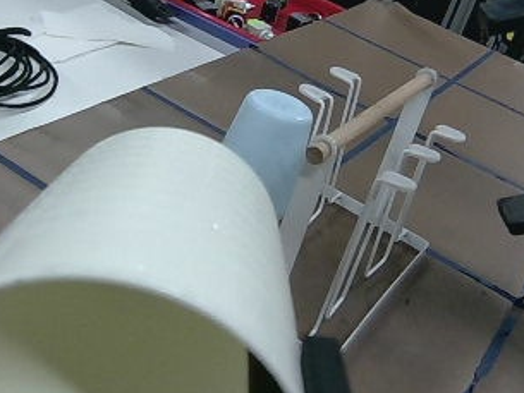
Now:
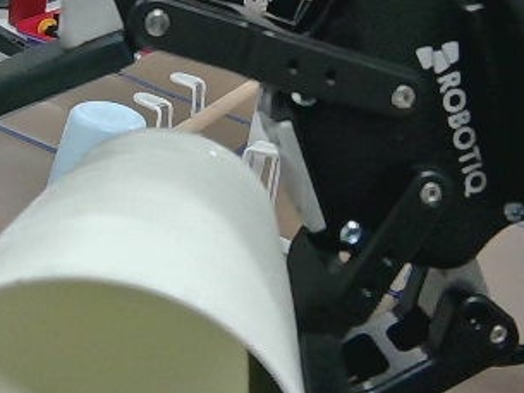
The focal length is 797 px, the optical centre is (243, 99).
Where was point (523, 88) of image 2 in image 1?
moved
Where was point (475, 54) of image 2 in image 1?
moved
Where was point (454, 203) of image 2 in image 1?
moved
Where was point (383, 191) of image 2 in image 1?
moved
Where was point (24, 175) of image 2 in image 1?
hidden
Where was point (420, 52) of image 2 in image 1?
moved
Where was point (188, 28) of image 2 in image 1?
moved
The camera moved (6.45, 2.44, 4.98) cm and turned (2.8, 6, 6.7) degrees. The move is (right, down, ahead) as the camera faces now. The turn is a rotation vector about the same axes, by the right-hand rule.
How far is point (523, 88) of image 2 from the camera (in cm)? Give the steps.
Match in image 1: it moved, so can't triangulate
Depth ≈ 18.1 cm
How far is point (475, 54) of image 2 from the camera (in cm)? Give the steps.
Match in image 1: it moved, so can't triangulate
Depth ≈ 18.8 cm
